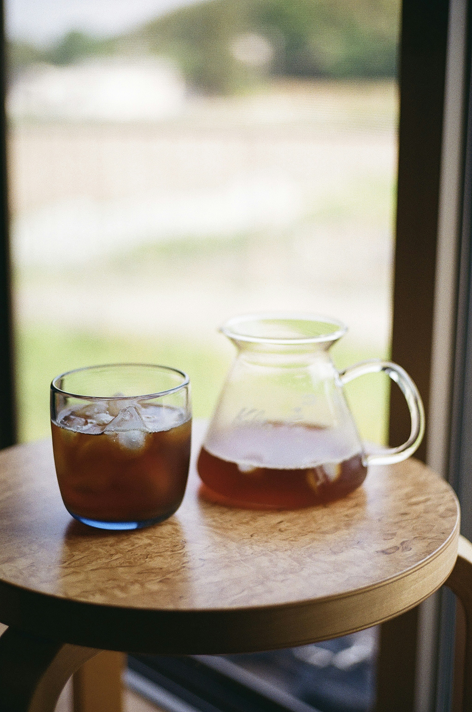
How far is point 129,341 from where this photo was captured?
2.57 meters

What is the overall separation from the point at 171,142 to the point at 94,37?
42cm

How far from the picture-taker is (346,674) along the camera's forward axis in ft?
4.21

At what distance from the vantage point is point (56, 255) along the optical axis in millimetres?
2307

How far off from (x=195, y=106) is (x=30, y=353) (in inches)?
42.3

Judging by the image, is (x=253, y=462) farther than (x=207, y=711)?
No

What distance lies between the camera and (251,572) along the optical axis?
520 mm

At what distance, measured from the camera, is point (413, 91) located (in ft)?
2.68

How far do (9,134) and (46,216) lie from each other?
76 centimetres

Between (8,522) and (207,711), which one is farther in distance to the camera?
(207,711)

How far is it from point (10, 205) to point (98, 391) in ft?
3.21

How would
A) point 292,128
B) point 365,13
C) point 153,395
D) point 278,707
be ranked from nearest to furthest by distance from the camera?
1. point 153,395
2. point 278,707
3. point 365,13
4. point 292,128

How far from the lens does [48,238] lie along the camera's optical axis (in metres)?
2.27

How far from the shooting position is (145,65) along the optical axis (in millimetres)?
1994

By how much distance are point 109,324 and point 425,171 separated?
1891 mm

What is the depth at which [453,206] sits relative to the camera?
83 centimetres

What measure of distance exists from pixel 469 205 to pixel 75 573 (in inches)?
24.7

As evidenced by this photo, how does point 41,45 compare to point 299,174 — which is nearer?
point 41,45

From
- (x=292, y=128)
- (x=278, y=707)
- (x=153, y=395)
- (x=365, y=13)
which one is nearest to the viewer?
(x=153, y=395)

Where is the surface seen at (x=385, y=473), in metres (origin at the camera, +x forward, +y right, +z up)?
(0.73, 0.16, -0.13)

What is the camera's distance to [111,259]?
95.8 inches

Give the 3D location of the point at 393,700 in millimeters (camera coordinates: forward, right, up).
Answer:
(932, 217, -477)

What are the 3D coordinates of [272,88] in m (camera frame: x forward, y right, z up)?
(2.19, 0.12, 0.87)
